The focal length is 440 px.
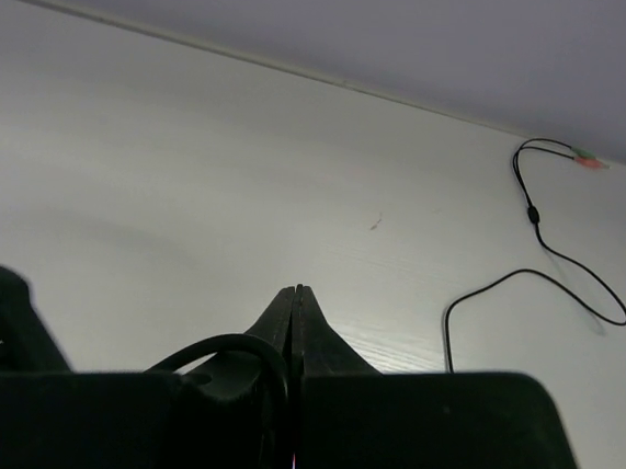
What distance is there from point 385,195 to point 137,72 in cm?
34.4

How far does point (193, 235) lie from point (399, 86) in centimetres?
33.5

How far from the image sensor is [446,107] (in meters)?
0.586

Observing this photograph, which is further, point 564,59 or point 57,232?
point 564,59

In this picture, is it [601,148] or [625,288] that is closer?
[625,288]

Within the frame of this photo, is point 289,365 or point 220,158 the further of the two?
point 220,158

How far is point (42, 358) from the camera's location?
0.431 ft

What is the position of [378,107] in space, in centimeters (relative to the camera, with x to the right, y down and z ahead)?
(8.6, -16.5, 56.6)

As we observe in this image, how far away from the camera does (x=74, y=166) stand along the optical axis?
1.547ft

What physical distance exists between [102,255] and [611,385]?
1.744 feet

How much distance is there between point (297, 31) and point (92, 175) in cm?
30.3

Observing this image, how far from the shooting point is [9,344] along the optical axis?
129mm

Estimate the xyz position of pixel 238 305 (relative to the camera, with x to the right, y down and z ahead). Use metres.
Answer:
(-0.073, 0.070, 0.425)

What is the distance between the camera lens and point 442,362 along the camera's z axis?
42.5 cm

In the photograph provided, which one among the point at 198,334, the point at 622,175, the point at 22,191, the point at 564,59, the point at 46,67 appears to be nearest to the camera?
the point at 198,334

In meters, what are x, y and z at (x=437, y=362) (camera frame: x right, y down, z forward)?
(0.123, 0.126, 0.425)

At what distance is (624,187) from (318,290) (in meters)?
0.431

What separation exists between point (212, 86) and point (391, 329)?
0.368 meters

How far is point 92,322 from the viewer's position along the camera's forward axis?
1.312 feet

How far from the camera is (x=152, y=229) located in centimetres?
44.9

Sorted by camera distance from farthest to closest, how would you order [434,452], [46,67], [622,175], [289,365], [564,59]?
[622,175], [46,67], [564,59], [289,365], [434,452]

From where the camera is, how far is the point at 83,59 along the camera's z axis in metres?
0.541

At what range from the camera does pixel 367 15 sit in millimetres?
505
